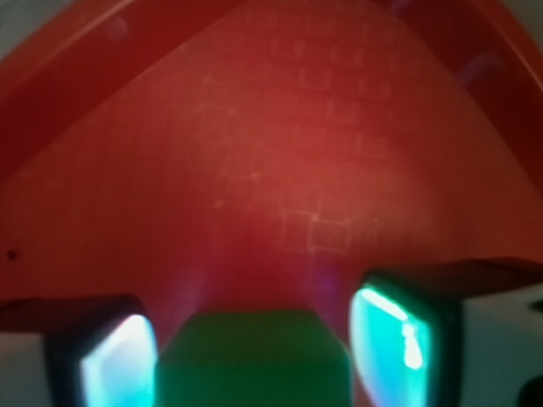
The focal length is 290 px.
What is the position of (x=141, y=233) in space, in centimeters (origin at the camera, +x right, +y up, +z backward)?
(-3.2, -0.7, -7.0)

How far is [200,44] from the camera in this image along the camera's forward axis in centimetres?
7.6

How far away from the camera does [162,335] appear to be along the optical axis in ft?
0.223

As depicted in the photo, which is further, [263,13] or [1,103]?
[263,13]

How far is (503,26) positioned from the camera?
6.5 centimetres

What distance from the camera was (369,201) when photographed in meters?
0.075

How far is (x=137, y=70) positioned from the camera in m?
0.073

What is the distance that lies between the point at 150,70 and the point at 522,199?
4.19 inches

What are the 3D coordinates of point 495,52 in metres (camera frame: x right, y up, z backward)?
(0.056, 0.038, -0.069)

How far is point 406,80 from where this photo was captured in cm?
7.8

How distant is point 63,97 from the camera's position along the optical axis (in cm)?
6.6

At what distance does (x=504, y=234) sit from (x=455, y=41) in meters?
0.052

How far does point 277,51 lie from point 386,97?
32 millimetres

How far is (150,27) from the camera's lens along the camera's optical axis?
6.8cm

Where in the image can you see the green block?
[256,362]

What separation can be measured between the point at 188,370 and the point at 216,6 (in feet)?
0.274
